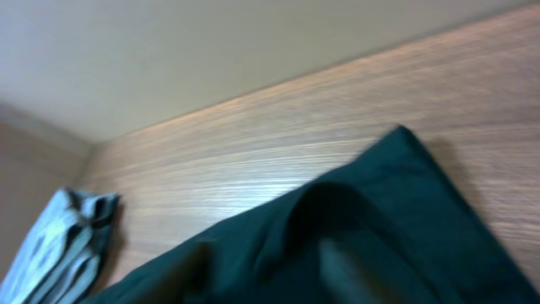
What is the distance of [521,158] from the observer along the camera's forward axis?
16.8cm

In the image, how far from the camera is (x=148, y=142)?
21.74 inches

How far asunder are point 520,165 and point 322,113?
0.162m

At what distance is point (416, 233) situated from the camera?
178 mm

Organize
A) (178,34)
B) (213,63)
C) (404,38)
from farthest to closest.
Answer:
(213,63) → (178,34) → (404,38)

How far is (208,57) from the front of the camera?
33.0cm

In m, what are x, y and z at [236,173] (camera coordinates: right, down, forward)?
(-0.038, 0.027, 0.335)

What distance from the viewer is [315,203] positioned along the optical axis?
0.219m

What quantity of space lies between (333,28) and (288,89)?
100 millimetres

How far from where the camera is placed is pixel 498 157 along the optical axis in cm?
17.5

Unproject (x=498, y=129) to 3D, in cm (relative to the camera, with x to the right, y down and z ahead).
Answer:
(15.5, -1.4, 18.2)

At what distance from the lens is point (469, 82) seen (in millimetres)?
206

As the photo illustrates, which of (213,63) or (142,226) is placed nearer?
(213,63)

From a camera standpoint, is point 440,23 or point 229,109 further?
point 229,109

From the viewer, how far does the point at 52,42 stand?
14.58 inches

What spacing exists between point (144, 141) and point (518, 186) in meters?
0.571

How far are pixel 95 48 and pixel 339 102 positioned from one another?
1.068ft

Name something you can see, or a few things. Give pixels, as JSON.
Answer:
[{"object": "dark fabric", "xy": [396, 194]}]
